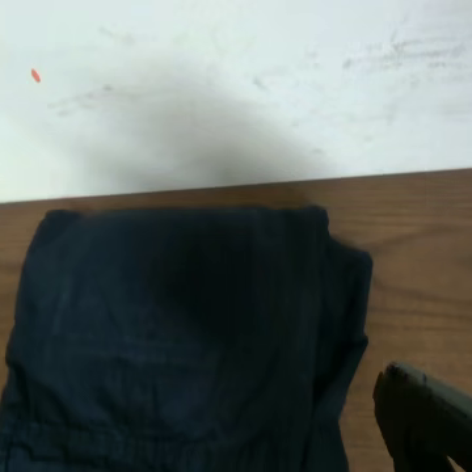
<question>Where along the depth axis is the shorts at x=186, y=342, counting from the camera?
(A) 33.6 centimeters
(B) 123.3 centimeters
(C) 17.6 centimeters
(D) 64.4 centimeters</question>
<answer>A</answer>
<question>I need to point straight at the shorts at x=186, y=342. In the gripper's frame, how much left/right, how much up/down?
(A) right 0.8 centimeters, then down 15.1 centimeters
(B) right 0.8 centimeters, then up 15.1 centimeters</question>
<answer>A</answer>
